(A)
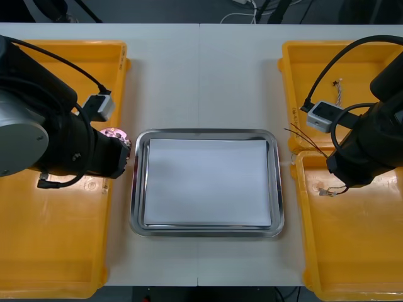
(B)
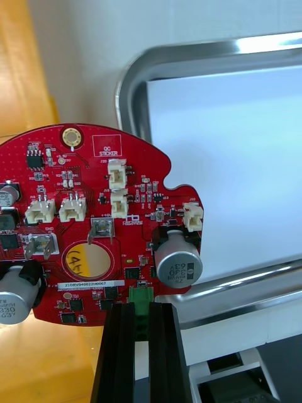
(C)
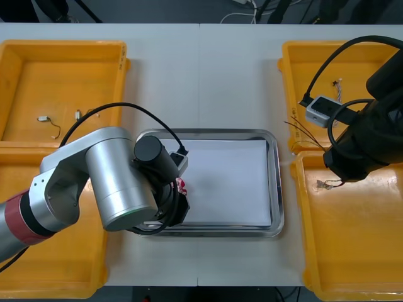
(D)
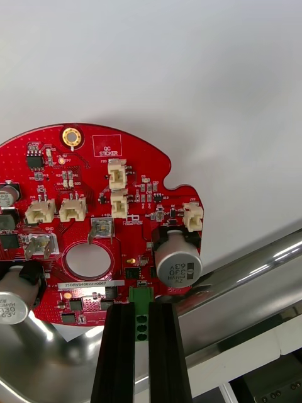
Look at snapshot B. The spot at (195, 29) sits 8.0 inches from the camera.
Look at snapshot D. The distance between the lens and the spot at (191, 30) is 3.9 inches.
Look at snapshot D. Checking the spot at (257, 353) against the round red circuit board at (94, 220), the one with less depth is the round red circuit board at (94, 220).
